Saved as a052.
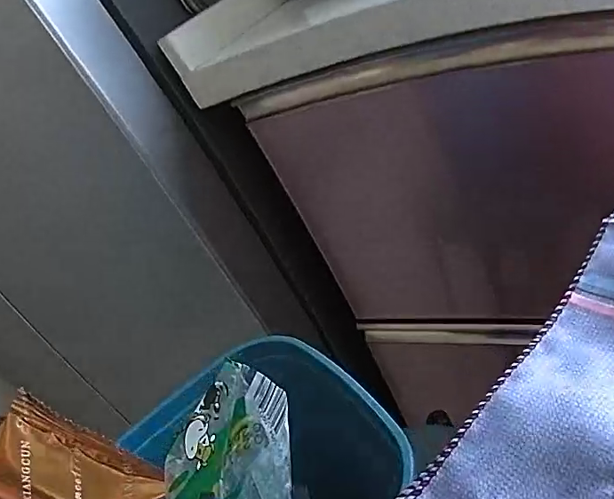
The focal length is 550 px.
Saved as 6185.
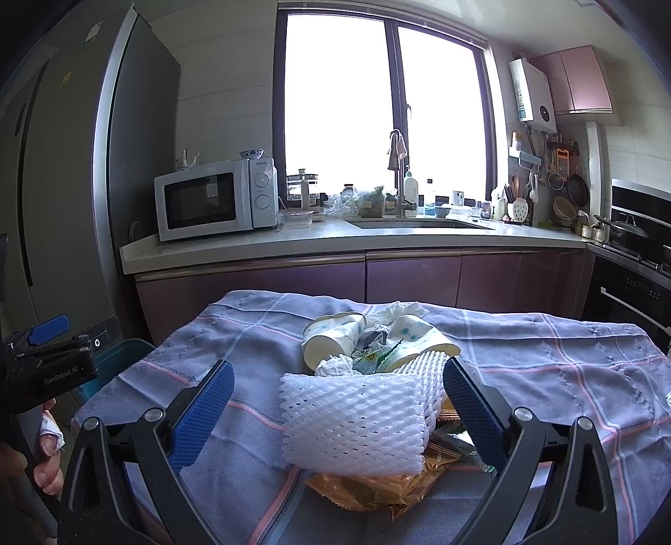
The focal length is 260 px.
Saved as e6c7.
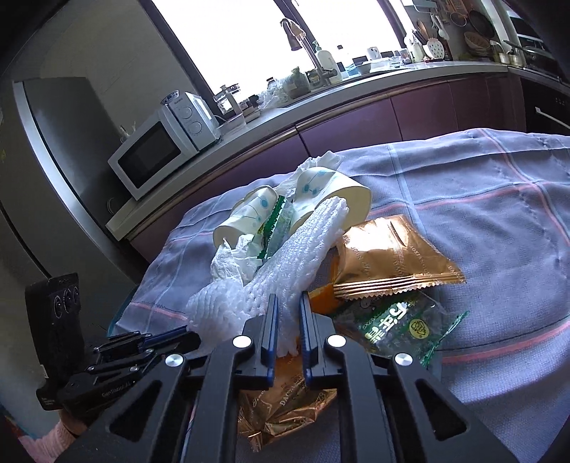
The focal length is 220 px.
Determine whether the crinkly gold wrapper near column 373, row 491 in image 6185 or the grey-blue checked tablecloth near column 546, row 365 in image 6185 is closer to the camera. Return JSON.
{"answer": "crinkly gold wrapper"}
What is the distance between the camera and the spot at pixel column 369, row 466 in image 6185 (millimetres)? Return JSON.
{"answer_mm": 141}
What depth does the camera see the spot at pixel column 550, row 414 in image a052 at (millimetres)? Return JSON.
{"answer_mm": 165}
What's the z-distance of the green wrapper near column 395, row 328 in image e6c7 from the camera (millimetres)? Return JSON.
{"answer_mm": 105}
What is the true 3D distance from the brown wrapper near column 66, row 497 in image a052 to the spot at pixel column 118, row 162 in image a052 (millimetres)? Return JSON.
{"answer_mm": 422}
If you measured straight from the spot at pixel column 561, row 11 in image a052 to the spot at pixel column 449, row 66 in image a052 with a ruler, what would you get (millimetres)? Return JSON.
{"answer_mm": 109}
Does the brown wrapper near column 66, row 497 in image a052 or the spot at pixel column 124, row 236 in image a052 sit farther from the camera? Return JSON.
{"answer": "spot at pixel column 124, row 236 in image a052"}
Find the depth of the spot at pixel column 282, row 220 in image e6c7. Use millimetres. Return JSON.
{"answer_mm": 201}
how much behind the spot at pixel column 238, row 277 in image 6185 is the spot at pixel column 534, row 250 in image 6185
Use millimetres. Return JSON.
{"answer_mm": 186}
